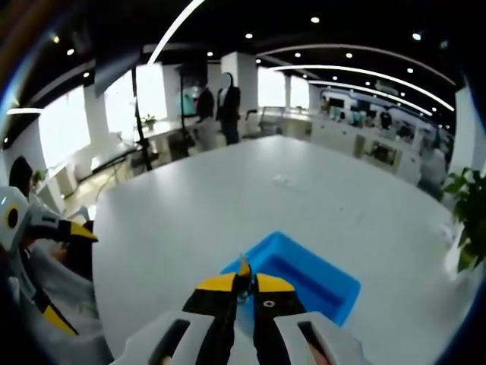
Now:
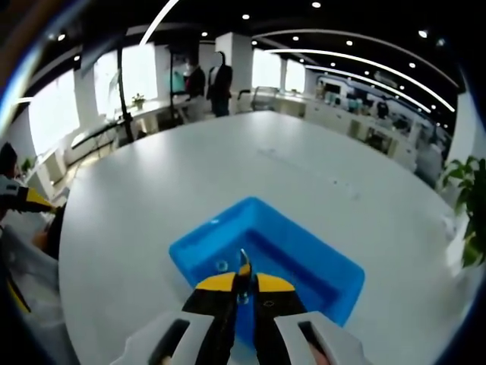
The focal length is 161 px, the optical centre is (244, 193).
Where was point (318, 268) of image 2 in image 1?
[326, 282]
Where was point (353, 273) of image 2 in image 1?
[352, 284]
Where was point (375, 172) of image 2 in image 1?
[378, 194]
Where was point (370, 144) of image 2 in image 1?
[375, 157]
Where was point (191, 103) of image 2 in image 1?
[202, 125]
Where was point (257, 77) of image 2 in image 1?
[263, 96]
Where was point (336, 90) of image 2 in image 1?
[339, 105]
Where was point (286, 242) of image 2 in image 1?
[303, 264]
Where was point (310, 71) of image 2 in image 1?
[313, 86]
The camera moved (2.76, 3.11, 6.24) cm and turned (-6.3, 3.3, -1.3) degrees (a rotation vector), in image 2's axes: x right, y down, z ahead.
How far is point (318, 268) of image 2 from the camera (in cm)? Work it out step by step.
In image 1: (326, 282)
Lens distortion: too large to triangulate
Estimated depth ≈ 15.7 cm
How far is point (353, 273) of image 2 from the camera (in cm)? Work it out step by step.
In image 1: (352, 284)
Lens distortion: too large to triangulate
Estimated depth ≈ 12.3 cm
